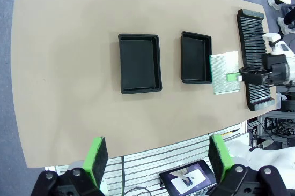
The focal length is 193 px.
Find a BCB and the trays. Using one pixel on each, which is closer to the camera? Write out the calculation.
BCB: at (225, 73), depth: about 52.8 cm
Trays: at (140, 63), depth: about 64.3 cm
Compare the depths: 52.8 < 64.3
Closer to the camera: BCB
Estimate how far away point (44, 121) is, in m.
0.51
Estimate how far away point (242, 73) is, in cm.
50.1
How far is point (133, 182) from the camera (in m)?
0.76
